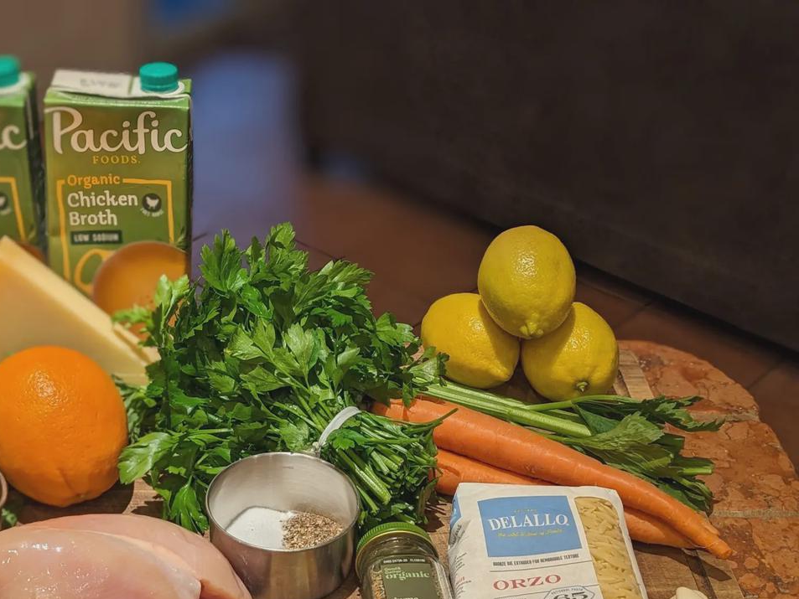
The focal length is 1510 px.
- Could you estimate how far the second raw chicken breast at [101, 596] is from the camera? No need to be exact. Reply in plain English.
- It's about 796 millimeters away.
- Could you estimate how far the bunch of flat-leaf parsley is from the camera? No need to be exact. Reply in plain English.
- It's about 886 millimeters away.
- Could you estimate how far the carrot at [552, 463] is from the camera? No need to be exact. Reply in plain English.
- It's about 914 millimeters away.
